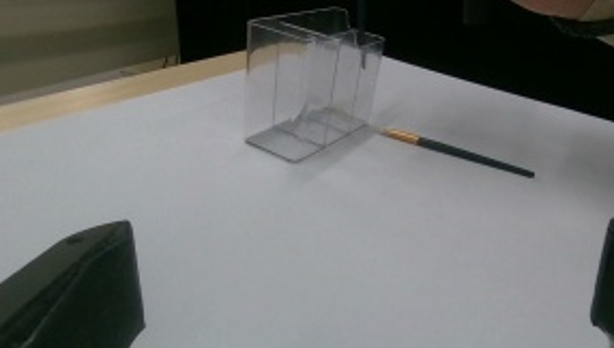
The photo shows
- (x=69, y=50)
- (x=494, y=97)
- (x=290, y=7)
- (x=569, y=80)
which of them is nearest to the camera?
(x=494, y=97)

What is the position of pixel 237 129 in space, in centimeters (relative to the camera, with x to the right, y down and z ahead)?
(-6.3, -3.9, 42.9)

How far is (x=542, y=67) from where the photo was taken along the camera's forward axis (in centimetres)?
84.5

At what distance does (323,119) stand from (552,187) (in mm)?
209

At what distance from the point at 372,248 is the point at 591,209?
20.8cm

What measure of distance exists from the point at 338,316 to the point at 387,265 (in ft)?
0.188

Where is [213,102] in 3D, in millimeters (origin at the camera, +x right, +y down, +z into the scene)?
(-94, -72, 478)

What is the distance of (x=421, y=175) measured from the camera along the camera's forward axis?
0.392 m

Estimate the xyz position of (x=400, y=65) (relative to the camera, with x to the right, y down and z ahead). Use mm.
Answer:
(132, -152, 665)

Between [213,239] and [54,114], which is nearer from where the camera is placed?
[213,239]

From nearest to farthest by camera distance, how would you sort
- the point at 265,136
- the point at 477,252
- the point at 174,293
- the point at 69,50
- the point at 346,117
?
the point at 174,293, the point at 477,252, the point at 265,136, the point at 346,117, the point at 69,50

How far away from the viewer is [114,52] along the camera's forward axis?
175.1cm

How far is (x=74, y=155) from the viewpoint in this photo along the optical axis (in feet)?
1.170

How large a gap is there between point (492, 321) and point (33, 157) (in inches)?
13.10

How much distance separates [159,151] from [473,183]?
0.849 feet

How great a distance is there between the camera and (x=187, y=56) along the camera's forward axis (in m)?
1.486

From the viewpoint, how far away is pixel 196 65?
0.635m

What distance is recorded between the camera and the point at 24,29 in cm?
146.2

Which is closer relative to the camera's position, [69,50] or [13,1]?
[13,1]

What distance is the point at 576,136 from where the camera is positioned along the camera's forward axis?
510 millimetres

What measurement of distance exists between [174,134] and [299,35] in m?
0.136

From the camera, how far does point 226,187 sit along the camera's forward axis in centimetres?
34.1
